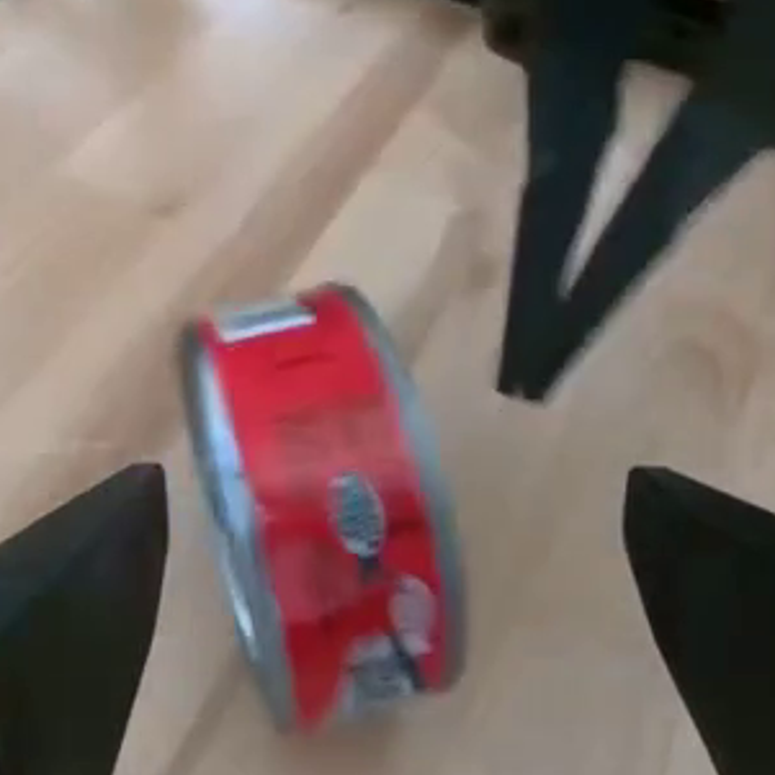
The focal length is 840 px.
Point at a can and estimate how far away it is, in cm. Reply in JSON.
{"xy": [325, 485], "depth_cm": 13.1}
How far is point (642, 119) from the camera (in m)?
0.34
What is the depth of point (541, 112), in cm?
14.0
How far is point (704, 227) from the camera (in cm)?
29.9
